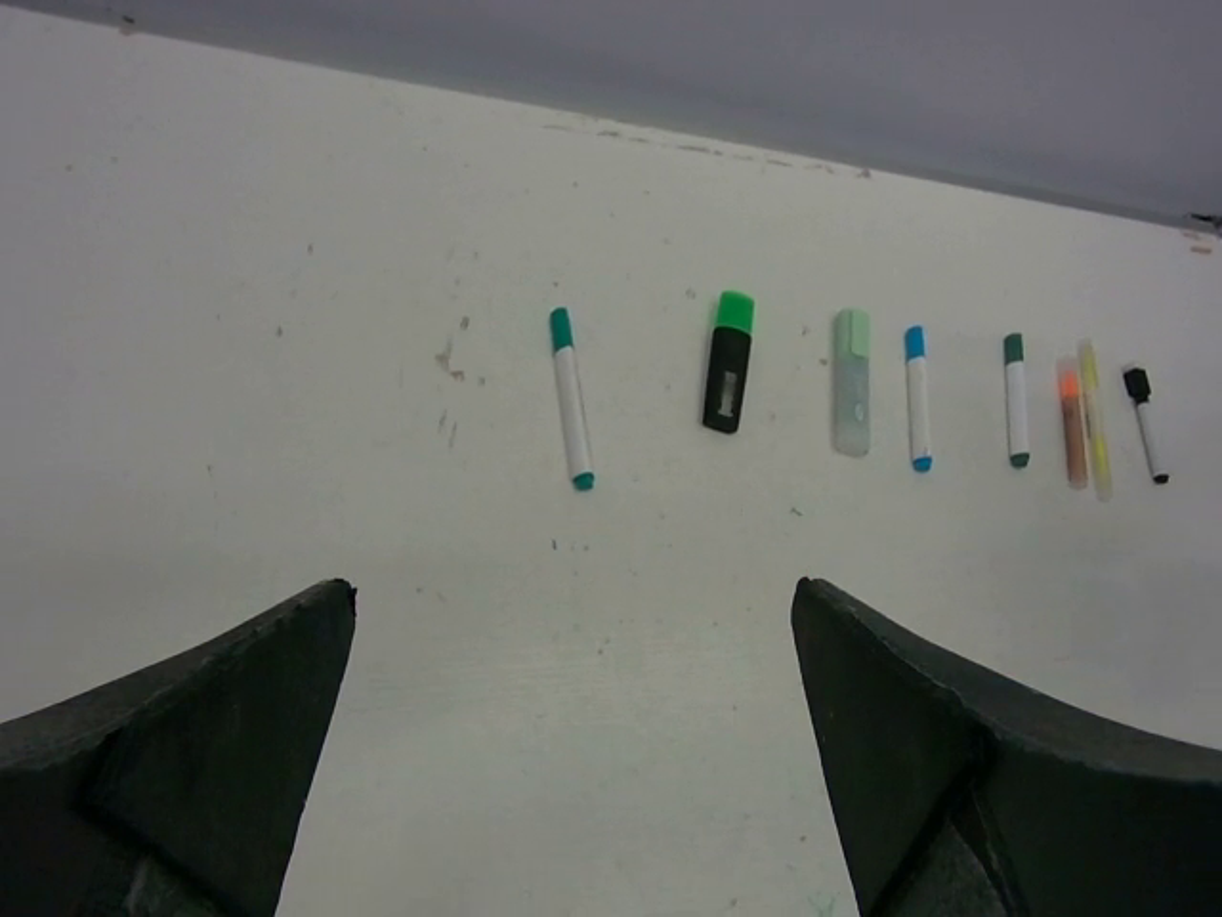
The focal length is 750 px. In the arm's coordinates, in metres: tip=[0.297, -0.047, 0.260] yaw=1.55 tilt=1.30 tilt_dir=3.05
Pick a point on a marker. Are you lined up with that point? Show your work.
Marker: pixel (562, 329)
Going straight down, the gripper lands at: (464, 727)
Error right in the picture: about 0.039 m
Error up in the picture: about 0.240 m
Picture right, in the arm's axes = (cos(yaw), sin(yaw)) = (cos(1.55), sin(1.55)) = (0.021, 1.000)
Picture up, in the arm's axes = (-sin(yaw), cos(yaw)) = (-1.000, 0.021)
Move = error right * picture right + error up * picture up = 0.039 * (0.021, 1.000) + 0.240 * (-1.000, 0.021) = (-0.239, 0.044) m
New position = tip + move = (0.297, -0.047) + (-0.239, 0.044) = (0.058, -0.003) m
Length of the move = sqrt((-0.239)^2 + 0.044^2) = 0.243 m
Lined up (within 0.02 m)? 0.243 >= 0.02, so no
